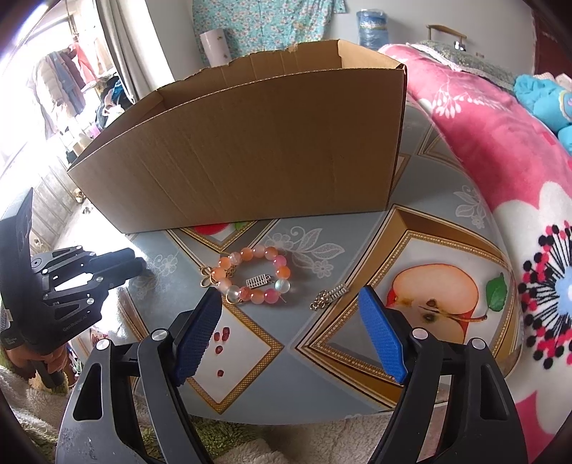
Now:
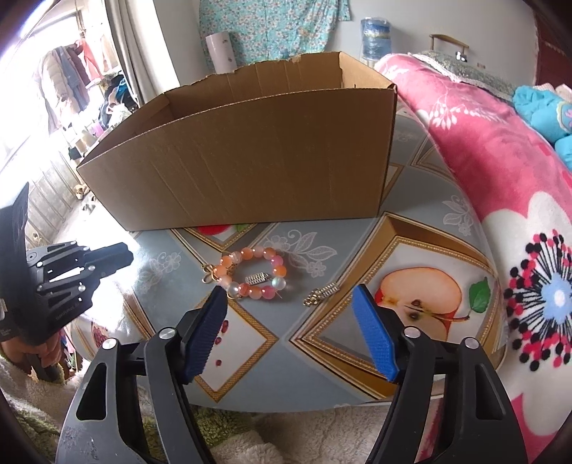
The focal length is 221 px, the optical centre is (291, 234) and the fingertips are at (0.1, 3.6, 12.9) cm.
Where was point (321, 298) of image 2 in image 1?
[329, 301]
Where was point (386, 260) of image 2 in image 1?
[398, 257]
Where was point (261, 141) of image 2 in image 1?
[256, 129]
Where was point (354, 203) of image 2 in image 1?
[361, 195]
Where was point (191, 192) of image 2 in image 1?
[184, 189]
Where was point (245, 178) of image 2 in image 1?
[240, 171]
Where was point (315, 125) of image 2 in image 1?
[317, 109]
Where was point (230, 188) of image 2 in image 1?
[224, 183]
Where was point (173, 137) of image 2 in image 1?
[161, 130]
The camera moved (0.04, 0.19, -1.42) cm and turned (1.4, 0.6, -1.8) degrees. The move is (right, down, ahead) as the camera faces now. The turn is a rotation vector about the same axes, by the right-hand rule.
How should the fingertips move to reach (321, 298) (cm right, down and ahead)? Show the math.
Match in image 1: (329, 301)
Lens distortion: small
Without the rotation = (329, 301) rotated by (-1.4, -0.6, 1.8) degrees = (325, 308)
Parallax in y = 308 − 298 = 10 px
Pixels from centre = 308 − 234 = 74 px
Depth = (focal length × move down − pixels from centre × move ahead) ÷ parallax = (221 × 0.19 − 74 × (-1.42)) ÷ 10 = (41.99 − (-105.08)) ÷ 10 = 147.07 ÷ 10 = 14.7 cm
Right of the camera = (x − centre x) × depth ÷ focal length = (321 − 291) × 14.7 ÷ 221 = 2.0 cm
Down from the camera = (y − centre y) × depth ÷ focal length = (298 − 234) × 14.7 ÷ 221 = 4.3 cm
Offset = (right, down, depth) − fingertips = (2.0, 4.3, 14.7) − (0.1, 3.6, 12.9) = (1.9, 0.7, 1.8) cm
Would the fingertips close on that exact spot? no
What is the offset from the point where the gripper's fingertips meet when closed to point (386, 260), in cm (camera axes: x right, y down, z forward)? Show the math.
Match in image 1: (398, 257)
Lens distortion: small
Without the rotation = (398, 257) rotated by (-1.4, -0.6, 1.8) degrees = (395, 266)
Parallax in x = 395 − 386 = 9 px, too small to triangulate
Estimated depth ≈ 15.6 cm
Right of the camera ≈ 7.2 cm
Down from the camera ≈ 2.0 cm
Offset = (right, down, depth) − fingertips = (7.2, 2.0, 15.6) − (0.1, 3.6, 12.9) = (7.1, -1.6, 2.7) cm
Would the fingertips close on that exact spot? no
